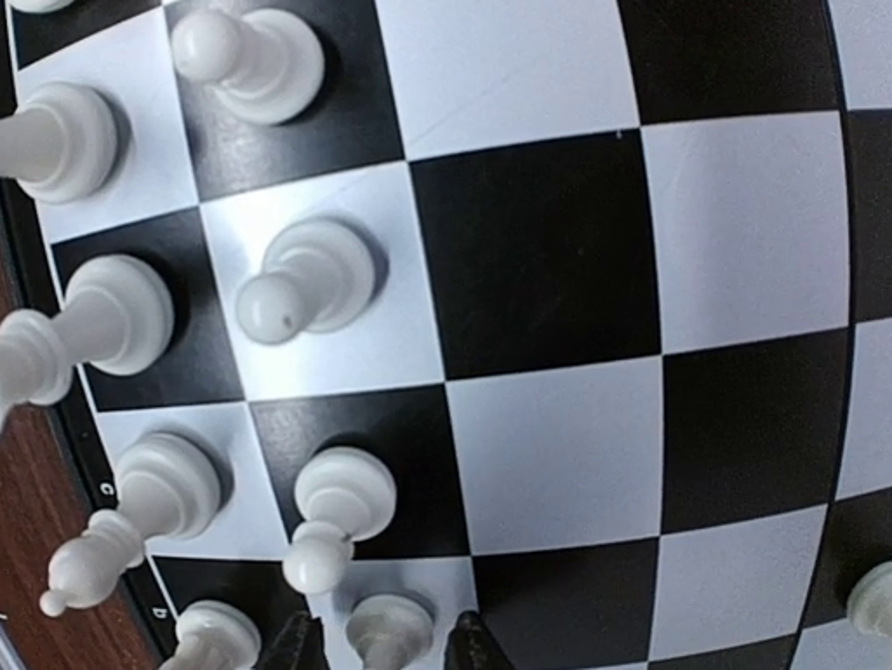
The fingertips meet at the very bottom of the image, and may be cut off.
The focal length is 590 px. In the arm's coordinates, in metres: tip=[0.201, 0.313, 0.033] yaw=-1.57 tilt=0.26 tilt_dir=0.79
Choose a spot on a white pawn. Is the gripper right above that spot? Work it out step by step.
White pawn: at (386, 639)
Going straight down, the gripper lands at: (383, 637)
Error right in the image ≈ 0.001 m
Error up in the image ≈ 0.000 m
Image right, in the arm's axes = (cos(yaw), sin(yaw)) = (cos(-1.57), sin(-1.57)) = (0.001, -1.000)
Image up, in the arm's axes = (-sin(yaw), cos(yaw)) = (1.000, 0.001)
Move = error right * image right + error up * image up = 0.001 * (0.001, -1.000) + 0.000 * (1.000, 0.001) = (0.000, -0.001) m
Target = tip + move = (0.201, 0.313) + (0.000, -0.001) = (0.201, 0.312) m
Length of the move = sqrt(0.000^2 + (-0.001)^2) = 0.001 m
Lined up (within 0.02 m)? 0.001 < 0.02, so yes
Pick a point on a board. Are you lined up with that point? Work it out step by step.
Board: at (539, 256)
Going straight down, the gripper lands at: (383, 637)
Error right in the image ≈ 0.022 m
Error up in the image ≈ 0.064 m
Image right, in the arm's axes = (cos(yaw), sin(yaw)) = (cos(-1.57), sin(-1.57)) = (0.001, -1.000)
Image up, in the arm's axes = (-sin(yaw), cos(yaw)) = (1.000, 0.001)
Move = error right * image right + error up * image up = 0.022 * (0.001, -1.000) + 0.064 * (1.000, 0.001) = (0.064, -0.022) m
Target = tip + move = (0.201, 0.313) + (0.064, -0.022) = (0.265, 0.291) m
Length of the move = sqrt(0.064^2 + (-0.022)^2) = 0.068 m
Lined up (within 0.02 m)? 0.068 >= 0.02, so no
